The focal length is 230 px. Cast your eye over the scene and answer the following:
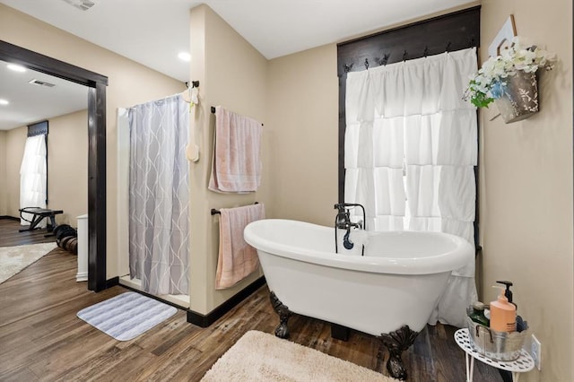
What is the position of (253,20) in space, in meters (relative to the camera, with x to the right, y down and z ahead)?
(-0.29, -1.47, 1.98)

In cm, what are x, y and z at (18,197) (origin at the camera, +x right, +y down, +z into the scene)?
(-674, 17, 577)

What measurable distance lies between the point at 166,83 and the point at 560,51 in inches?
134

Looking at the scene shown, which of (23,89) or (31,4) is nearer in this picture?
(31,4)

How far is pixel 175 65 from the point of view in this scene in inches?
105

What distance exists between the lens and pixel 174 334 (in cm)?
170

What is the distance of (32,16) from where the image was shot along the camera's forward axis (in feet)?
6.10

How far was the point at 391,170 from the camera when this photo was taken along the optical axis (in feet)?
6.61

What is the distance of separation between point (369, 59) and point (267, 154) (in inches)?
54.3

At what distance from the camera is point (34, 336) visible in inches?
64.7

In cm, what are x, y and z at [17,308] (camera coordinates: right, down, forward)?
(-233, 102, 199)

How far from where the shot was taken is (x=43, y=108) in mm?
4328

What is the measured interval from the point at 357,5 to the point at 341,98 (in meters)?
0.70

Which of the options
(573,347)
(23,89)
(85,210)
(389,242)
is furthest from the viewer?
(85,210)

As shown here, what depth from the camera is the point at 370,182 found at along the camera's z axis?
6.80ft

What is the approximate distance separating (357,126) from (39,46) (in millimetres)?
2783

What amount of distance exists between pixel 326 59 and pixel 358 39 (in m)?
0.33

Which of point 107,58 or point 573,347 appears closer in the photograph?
point 573,347

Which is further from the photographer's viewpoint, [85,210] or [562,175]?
[85,210]

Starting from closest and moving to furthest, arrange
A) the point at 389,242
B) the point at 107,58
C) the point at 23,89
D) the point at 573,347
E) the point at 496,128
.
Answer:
the point at 573,347 → the point at 496,128 → the point at 389,242 → the point at 107,58 → the point at 23,89

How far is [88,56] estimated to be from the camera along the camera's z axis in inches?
87.6

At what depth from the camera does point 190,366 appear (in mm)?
1413

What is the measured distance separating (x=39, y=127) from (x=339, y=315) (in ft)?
23.6
